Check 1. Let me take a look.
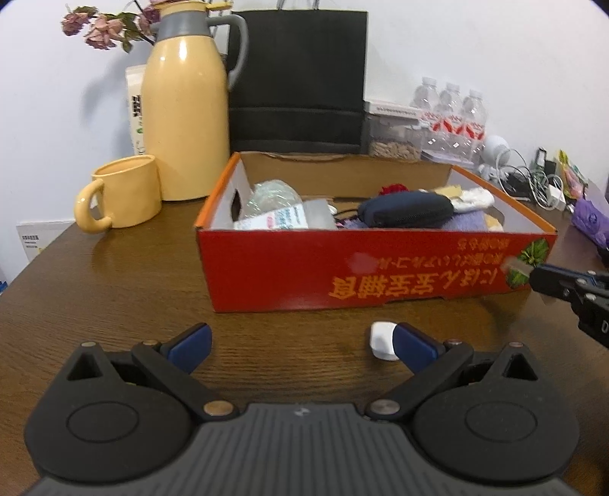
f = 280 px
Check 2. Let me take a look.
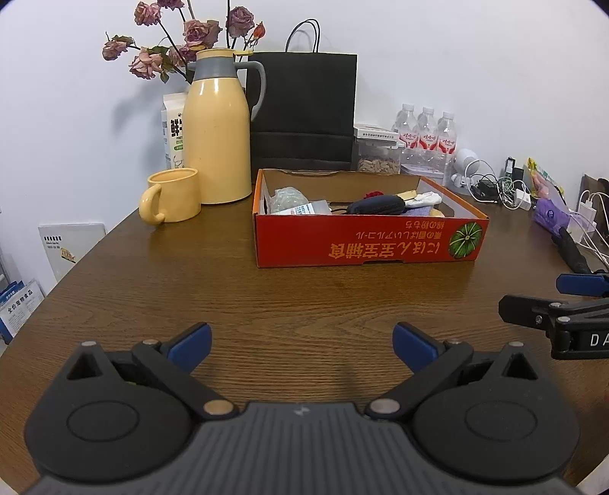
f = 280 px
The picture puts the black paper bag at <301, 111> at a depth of 594 mm.
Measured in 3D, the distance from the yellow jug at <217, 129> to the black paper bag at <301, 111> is 220 mm.
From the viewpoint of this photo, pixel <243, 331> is 252 mm away.
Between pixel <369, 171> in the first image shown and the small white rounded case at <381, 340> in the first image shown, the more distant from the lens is pixel <369, 171> in the first image shown.
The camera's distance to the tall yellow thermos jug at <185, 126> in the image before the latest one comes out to 341 mm.
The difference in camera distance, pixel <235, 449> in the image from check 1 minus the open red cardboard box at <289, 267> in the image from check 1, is -139 mm.
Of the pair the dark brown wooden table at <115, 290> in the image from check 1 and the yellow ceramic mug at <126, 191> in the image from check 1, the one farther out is the yellow ceramic mug.
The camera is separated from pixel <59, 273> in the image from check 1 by 233 mm.
